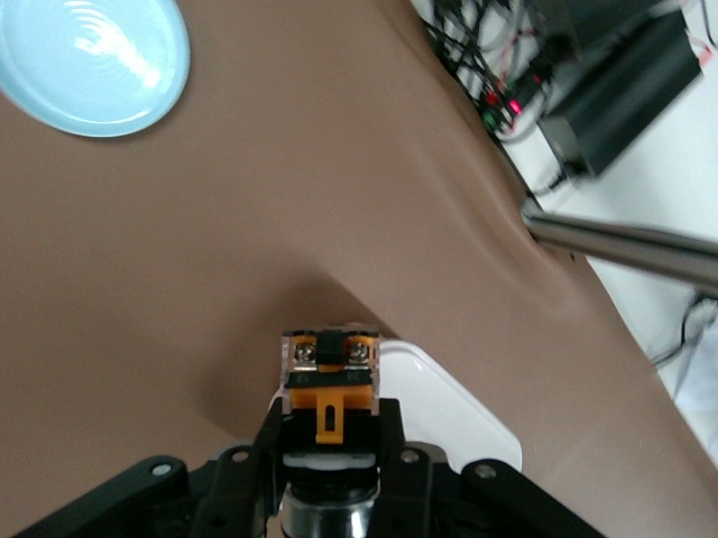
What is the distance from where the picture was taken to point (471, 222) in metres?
0.65

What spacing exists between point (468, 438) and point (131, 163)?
51.9cm

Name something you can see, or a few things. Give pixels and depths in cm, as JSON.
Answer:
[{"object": "plate", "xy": [92, 53], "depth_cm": 44.1}]

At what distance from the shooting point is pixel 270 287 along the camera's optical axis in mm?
570

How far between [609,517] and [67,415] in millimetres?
1082

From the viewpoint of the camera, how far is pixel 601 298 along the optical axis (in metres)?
0.78

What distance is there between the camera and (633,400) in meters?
0.89

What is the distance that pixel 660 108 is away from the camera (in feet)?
2.06

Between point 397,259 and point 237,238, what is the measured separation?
0.22 meters

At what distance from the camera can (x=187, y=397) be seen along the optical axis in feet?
1.87

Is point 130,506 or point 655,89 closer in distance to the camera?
point 130,506

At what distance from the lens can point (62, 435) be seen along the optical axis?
527 millimetres

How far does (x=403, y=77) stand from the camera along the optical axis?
0.56 metres

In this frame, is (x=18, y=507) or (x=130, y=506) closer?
(x=130, y=506)

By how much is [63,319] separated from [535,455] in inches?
31.91

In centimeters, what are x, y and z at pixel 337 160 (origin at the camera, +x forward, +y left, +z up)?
(55.9, 3.3, 14.6)

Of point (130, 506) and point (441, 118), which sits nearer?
point (130, 506)

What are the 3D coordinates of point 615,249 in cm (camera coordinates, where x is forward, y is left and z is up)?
(52.8, -31.0, 3.0)
